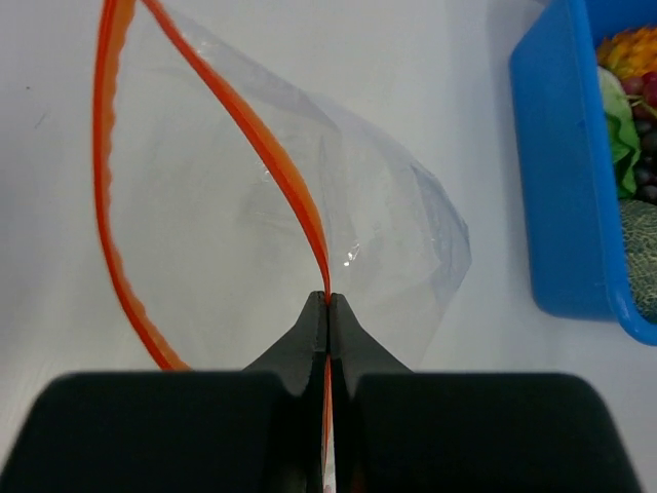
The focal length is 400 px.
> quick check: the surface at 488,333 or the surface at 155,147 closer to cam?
The surface at 155,147 is nearer the lens.
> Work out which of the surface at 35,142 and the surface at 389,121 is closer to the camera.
The surface at 35,142 is the nearer one.
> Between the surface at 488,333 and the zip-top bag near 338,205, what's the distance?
Roughly 20.2 cm.
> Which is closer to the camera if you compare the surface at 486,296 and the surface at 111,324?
That's the surface at 111,324.
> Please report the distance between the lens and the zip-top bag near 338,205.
That's 39.7 cm.
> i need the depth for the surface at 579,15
Somewhere near 37.0 cm.
